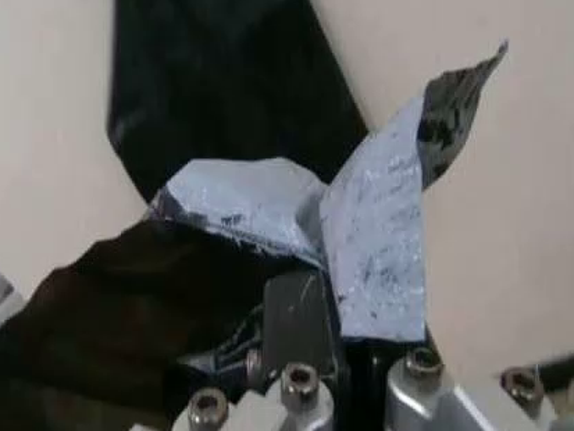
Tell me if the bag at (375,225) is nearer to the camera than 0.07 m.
No.
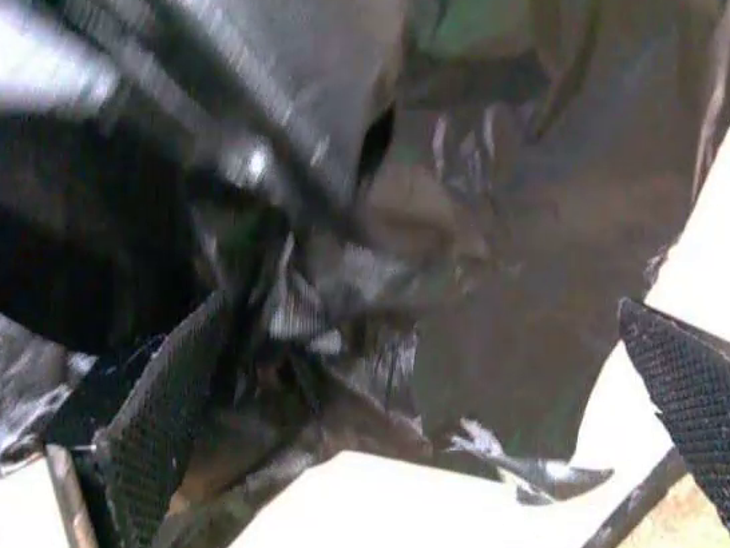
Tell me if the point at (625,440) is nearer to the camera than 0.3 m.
No.
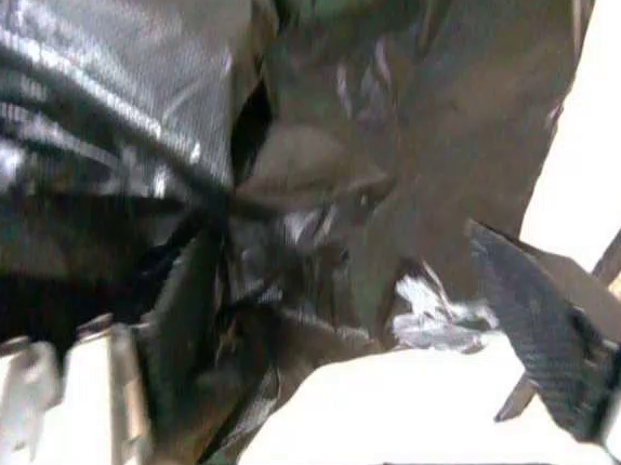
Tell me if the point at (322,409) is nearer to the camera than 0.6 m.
Yes.
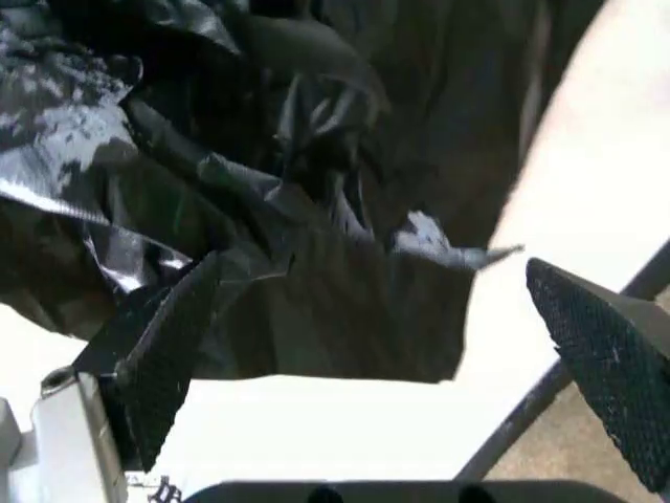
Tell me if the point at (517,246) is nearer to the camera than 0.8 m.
Yes.
